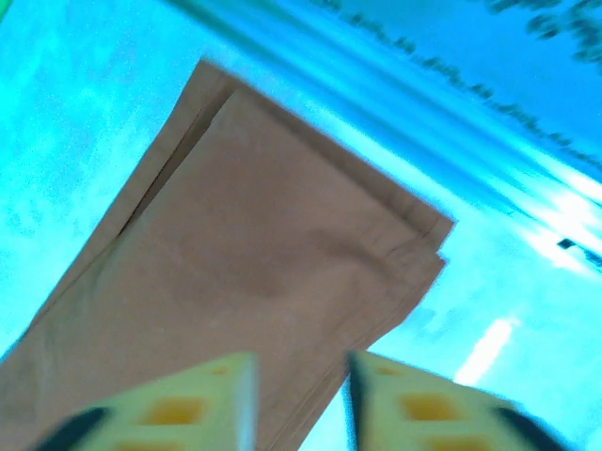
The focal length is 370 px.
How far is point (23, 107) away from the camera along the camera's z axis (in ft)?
0.816

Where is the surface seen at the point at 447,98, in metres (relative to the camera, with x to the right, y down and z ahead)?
(0.093, -0.084, 0.235)

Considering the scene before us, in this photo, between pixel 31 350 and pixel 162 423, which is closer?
pixel 162 423

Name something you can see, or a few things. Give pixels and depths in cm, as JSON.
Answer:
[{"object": "cuffs", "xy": [414, 235], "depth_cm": 21.0}]

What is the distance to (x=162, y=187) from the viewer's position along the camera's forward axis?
0.780 feet

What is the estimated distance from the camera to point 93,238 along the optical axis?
0.798 feet

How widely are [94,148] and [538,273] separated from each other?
287mm

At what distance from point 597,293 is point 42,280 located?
34.6 centimetres

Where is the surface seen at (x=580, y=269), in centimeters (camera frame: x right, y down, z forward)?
(16.1, 2.3, 21.0)

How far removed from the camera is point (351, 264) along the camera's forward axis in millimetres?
216

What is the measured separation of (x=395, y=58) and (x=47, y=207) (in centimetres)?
25.2

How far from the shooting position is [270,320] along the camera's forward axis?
228mm

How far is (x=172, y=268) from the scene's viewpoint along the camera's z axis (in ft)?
0.775

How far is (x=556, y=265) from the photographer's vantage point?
211 mm

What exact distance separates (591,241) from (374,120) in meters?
0.147

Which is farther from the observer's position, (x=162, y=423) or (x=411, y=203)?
(x=411, y=203)

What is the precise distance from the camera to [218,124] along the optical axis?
22.6cm
